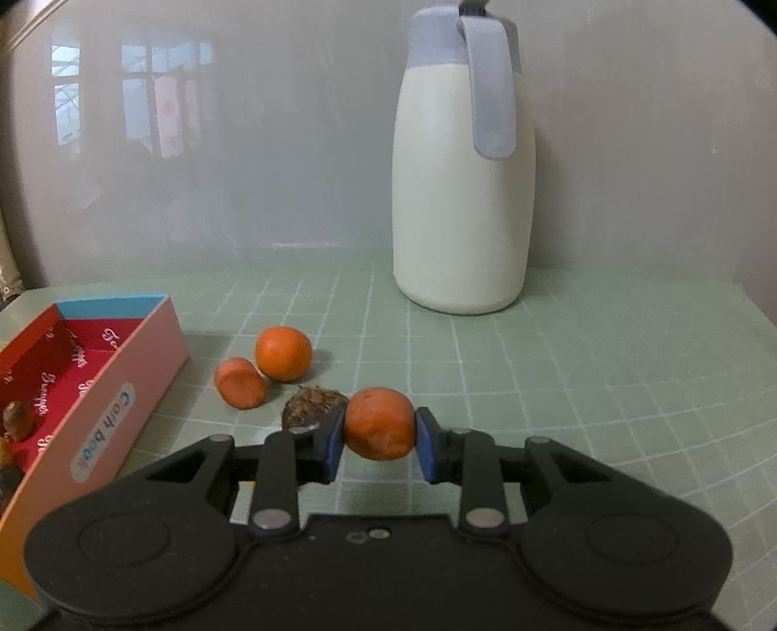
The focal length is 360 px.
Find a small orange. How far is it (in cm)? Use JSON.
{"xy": [284, 351], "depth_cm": 23.1}
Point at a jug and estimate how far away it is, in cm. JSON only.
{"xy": [462, 169], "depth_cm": 24.2}
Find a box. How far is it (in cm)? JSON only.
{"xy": [90, 367], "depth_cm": 25.5}
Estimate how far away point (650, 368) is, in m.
0.234
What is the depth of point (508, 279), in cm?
29.8
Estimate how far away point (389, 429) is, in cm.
11.9
